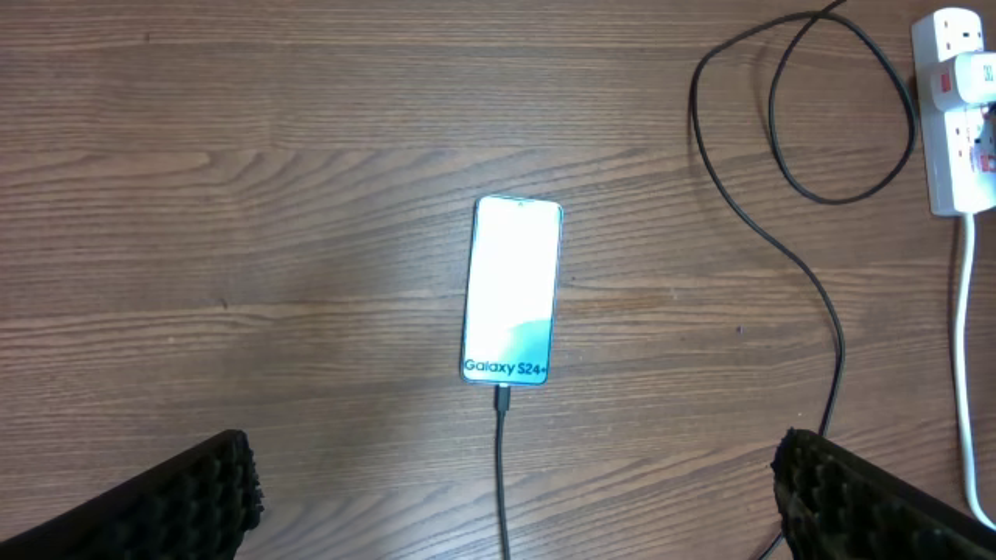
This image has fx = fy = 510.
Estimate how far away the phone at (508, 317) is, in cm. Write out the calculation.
Actual span ≈ 15.7 cm
Endpoints: (503, 383), (519, 200)
Apparent span = √((519 - 503)² + (383 - 200)²) = 184 px
Distance from the camera = focal length · actual span / apparent span = 510 · 15.7 / 184 = 43.5 cm
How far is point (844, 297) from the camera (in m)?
0.504
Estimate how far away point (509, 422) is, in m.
0.436
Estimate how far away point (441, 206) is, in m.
0.431
